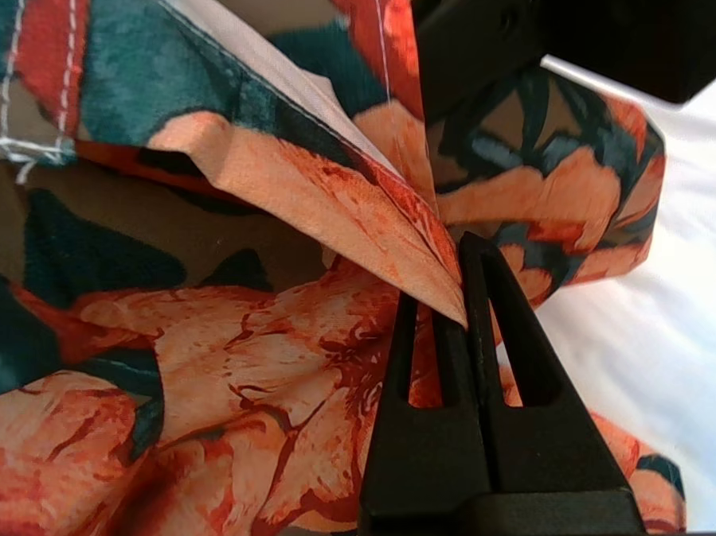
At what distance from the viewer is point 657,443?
339 millimetres

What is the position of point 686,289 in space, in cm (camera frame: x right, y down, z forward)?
(25.4, 1.6, 37.8)

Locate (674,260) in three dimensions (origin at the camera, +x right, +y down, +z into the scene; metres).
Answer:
(0.251, -0.006, 0.388)

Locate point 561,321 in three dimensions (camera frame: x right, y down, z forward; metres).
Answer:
(0.152, 0.040, 0.375)

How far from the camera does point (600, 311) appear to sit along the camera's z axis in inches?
14.81

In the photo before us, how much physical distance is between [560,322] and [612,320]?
4.0cm

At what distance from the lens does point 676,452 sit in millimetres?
335

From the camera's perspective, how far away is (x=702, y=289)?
0.38 m

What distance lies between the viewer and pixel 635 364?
360 millimetres

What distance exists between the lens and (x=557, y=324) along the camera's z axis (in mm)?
374

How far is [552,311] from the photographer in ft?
1.24

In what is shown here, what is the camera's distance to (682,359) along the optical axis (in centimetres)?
35.7

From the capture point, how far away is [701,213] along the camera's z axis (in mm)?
403
